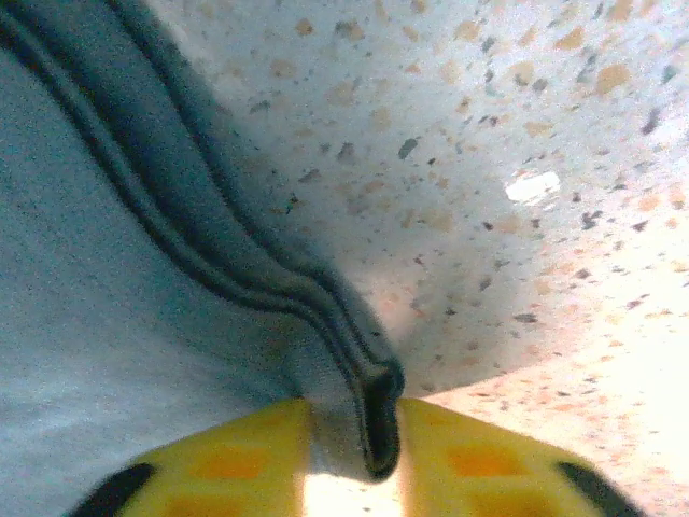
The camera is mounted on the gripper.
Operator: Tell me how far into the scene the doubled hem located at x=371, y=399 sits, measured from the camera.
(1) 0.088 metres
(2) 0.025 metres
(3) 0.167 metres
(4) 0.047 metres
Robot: (1) 0.088 metres
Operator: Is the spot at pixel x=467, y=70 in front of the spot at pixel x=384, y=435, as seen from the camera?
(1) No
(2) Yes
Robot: (2) Yes
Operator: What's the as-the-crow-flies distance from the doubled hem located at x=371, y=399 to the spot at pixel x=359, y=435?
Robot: 0.008 metres
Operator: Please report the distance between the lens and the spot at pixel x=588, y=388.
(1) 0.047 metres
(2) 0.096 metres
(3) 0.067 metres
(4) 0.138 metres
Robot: (2) 0.096 metres
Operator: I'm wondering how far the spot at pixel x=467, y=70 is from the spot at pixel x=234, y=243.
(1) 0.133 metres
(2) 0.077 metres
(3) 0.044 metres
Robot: (3) 0.044 metres
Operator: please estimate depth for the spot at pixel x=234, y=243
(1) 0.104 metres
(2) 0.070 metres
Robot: (2) 0.070 metres
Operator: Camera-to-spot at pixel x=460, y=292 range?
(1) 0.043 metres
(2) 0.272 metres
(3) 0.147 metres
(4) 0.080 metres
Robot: (4) 0.080 metres
